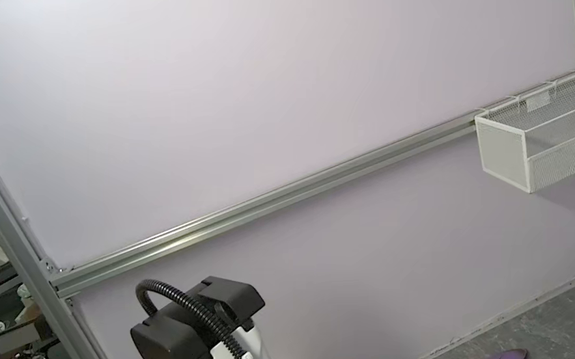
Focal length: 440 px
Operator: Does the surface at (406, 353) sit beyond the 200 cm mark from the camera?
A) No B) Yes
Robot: A
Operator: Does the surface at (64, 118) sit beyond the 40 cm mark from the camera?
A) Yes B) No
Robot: A
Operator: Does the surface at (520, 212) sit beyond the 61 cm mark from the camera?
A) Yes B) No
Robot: A
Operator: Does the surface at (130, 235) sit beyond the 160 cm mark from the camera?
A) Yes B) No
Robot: B
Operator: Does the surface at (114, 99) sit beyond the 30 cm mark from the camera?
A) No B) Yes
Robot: B
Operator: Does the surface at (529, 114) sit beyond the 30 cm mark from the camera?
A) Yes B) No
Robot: A
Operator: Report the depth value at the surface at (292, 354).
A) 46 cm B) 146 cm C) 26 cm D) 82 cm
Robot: D
